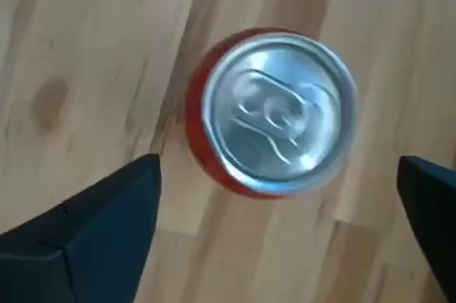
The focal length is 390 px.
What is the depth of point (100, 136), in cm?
23.8
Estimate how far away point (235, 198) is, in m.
0.253
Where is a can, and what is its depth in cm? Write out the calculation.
Location: (273, 96)
Endpoints: (271, 28), (271, 197)
Size in the image = 197 − 28 = 169 px
Actual size ≈ 5.7 cm
Depth = focal length × actual size ÷ size in the image = 390 × 5.7 ÷ 169 = 13.2 cm
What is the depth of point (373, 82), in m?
0.272
